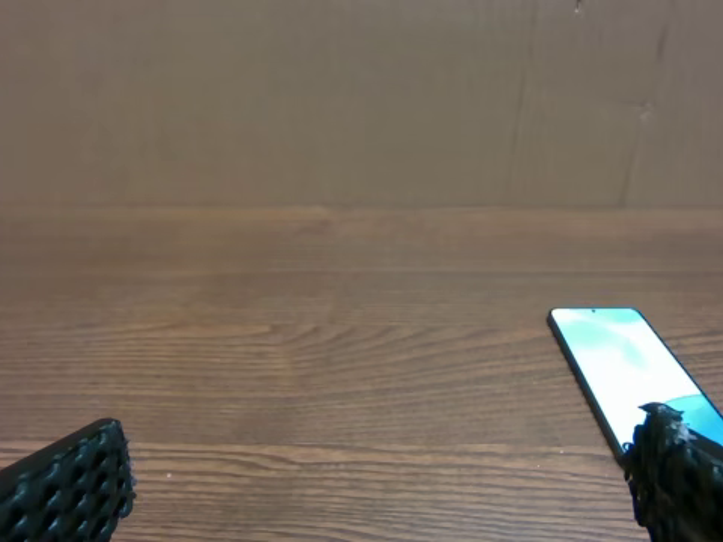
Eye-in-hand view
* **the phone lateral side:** right
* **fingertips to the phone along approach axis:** 8.0 inches
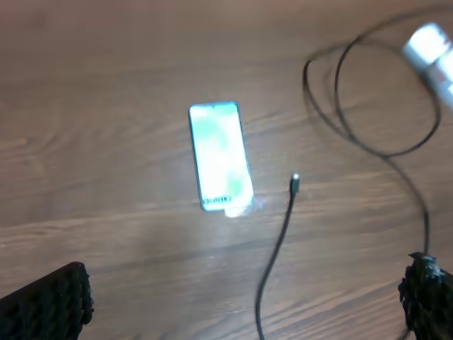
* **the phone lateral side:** left
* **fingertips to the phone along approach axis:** 13.9 inches
